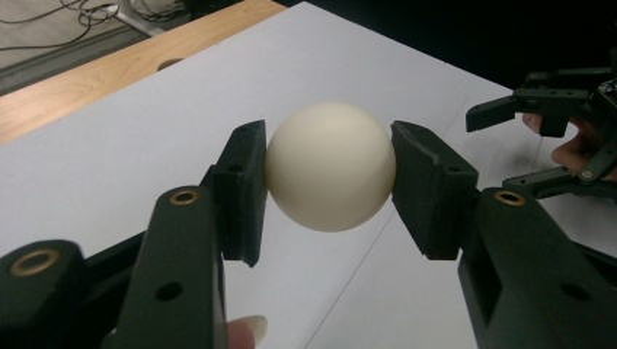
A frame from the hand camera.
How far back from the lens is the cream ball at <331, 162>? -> 9.9 centimetres
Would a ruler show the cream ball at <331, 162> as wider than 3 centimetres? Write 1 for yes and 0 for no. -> 1
